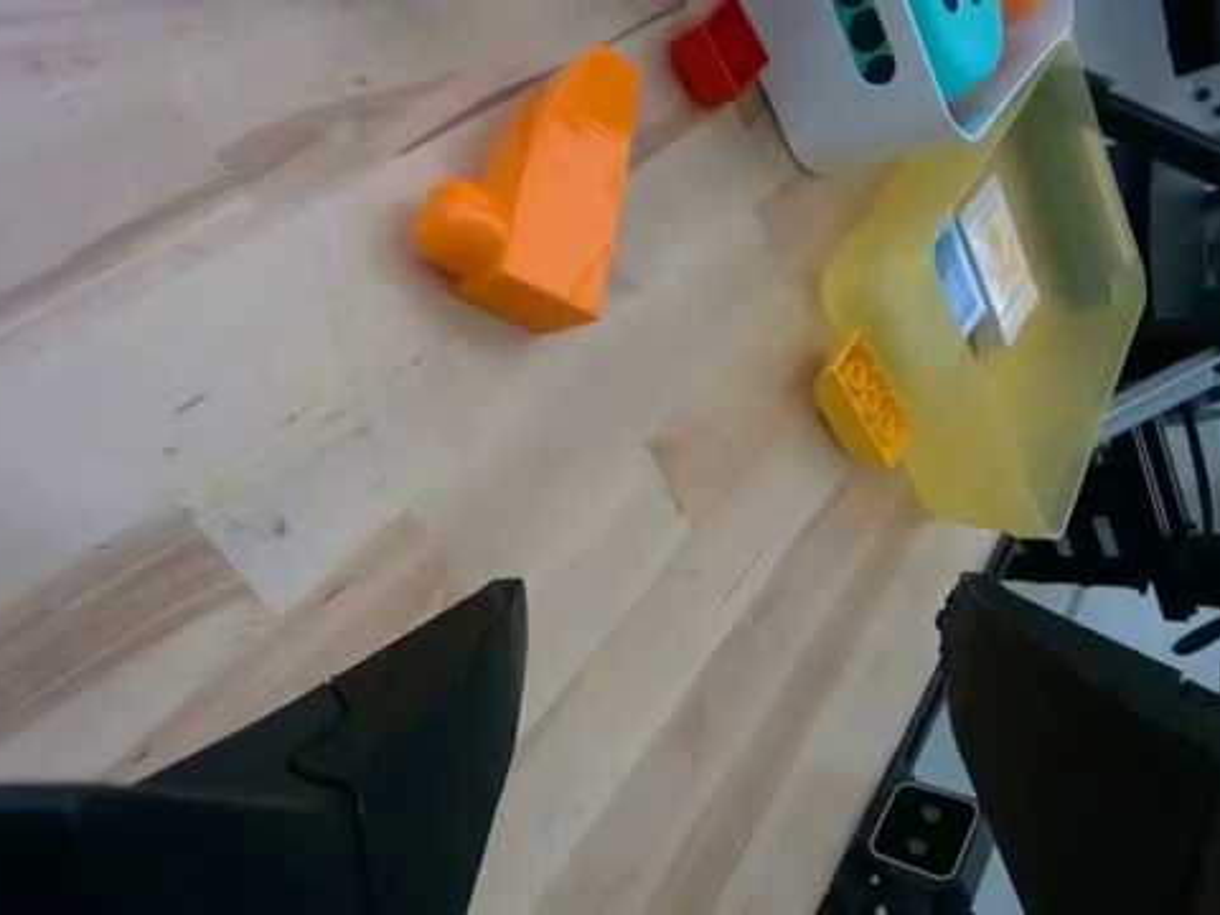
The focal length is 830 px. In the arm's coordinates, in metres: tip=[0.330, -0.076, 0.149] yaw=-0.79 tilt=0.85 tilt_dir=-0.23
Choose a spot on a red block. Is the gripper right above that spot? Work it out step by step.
Red block: pixel (720, 54)
Where the gripper would land: (285, 563)
Offset right in the image ≈ 0.158 m
Offset up in the image ≈ 0.201 m
Image right, in the arm's axes = (cos(yaw), sin(yaw)) = (cos(-0.79), sin(-0.79)) = (0.704, -0.710)
Image up, in the arm's axes = (-sin(yaw), cos(yaw)) = (0.710, 0.704)
Move = offset right × image right + offset up × image up = 0.158 × (0.704, -0.710) + 0.201 × (0.710, 0.704) = (0.254, 0.029) m
Target = tip + move = (0.330, -0.076) + (0.254, 0.029) = (0.584, -0.047) m
Length of the move = √(0.254² + 0.029²) = 0.256 m
Lined up (within 0.02 m)? 0.256 ≥ 0.02, so no
